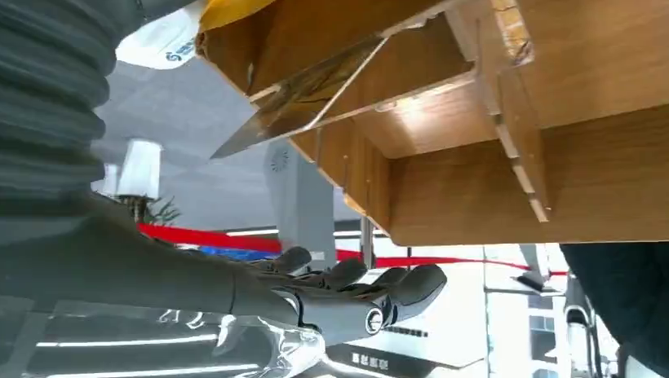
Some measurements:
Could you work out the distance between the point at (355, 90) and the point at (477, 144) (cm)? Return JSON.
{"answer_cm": 10.3}

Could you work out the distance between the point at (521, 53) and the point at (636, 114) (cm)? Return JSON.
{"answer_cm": 6.7}

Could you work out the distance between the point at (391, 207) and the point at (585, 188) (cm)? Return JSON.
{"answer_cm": 11.4}

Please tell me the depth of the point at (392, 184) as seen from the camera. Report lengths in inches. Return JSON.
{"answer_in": 9.9}

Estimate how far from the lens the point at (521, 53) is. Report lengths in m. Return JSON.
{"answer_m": 0.160}

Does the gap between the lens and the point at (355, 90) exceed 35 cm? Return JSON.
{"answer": false}

